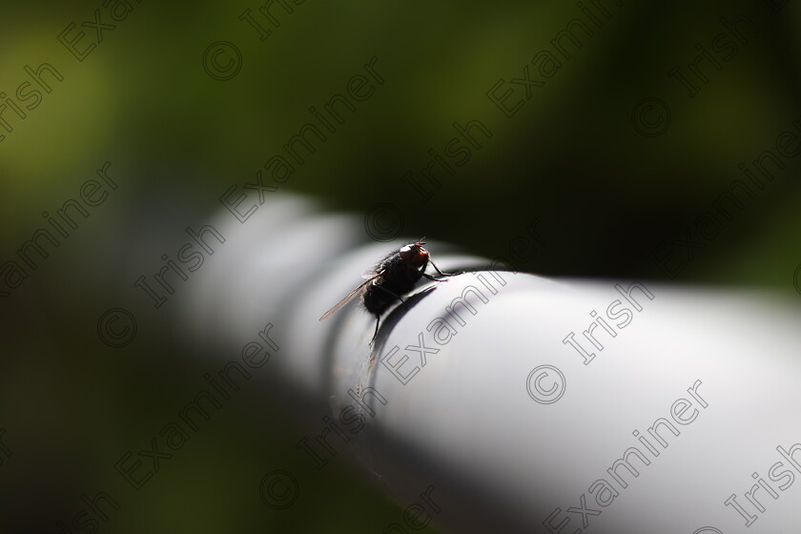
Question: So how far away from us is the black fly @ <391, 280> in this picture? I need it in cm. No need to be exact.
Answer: 9 centimeters.

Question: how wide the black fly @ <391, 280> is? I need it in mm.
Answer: 4 millimeters.

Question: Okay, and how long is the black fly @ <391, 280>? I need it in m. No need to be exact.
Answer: 0.01 meters.

